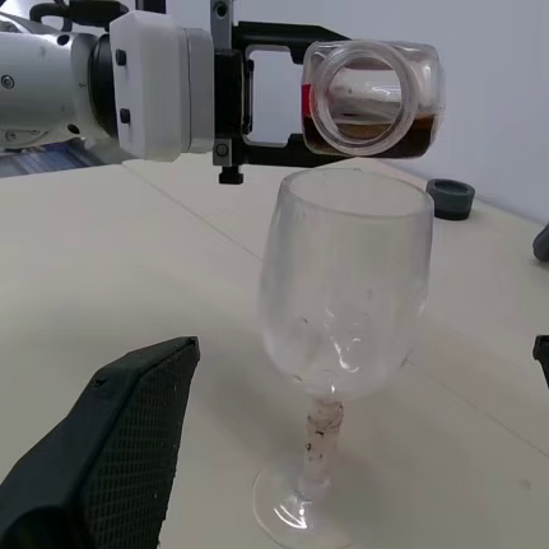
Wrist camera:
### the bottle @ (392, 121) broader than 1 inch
Yes.

